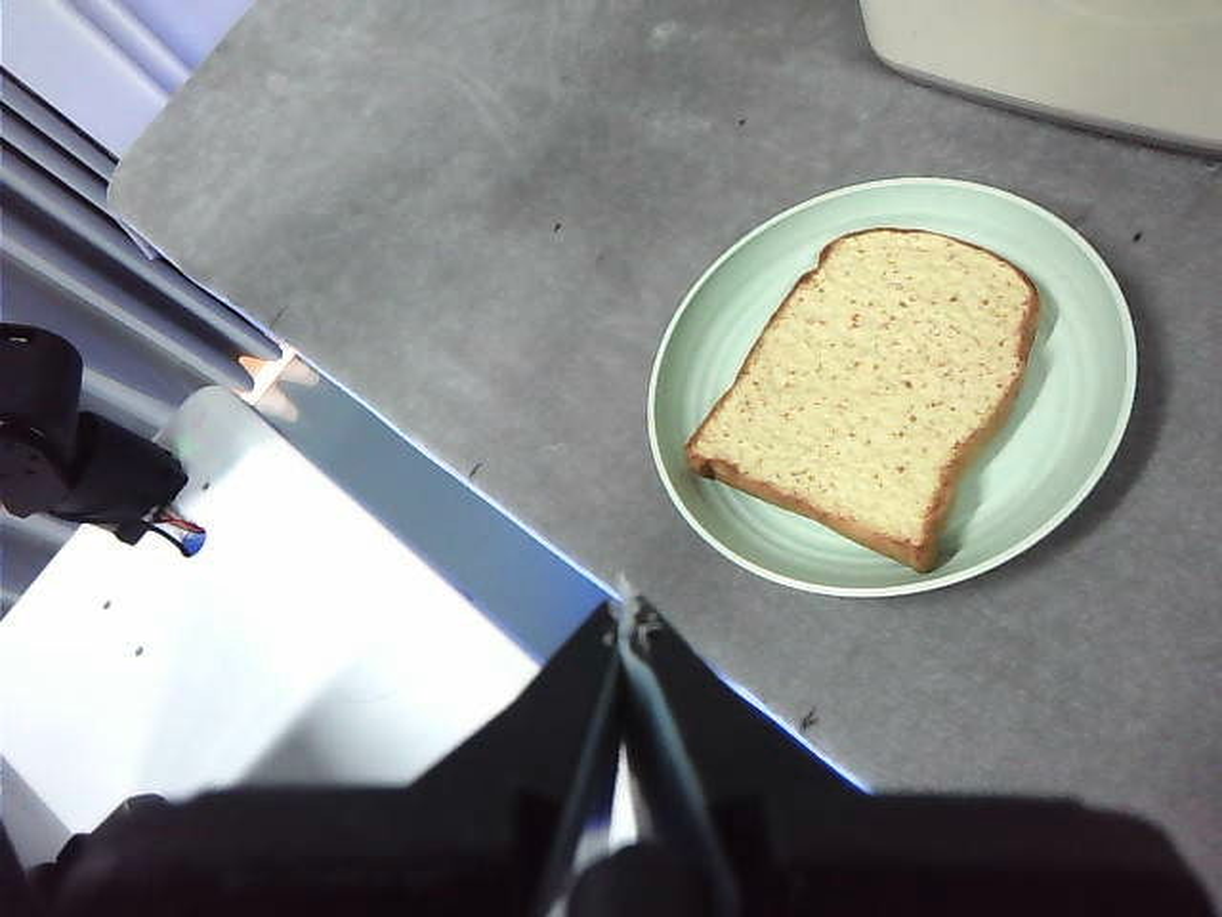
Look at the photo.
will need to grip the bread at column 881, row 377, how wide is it 110mm.
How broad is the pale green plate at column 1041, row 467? 195mm.
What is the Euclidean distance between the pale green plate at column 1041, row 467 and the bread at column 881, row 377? 72mm.
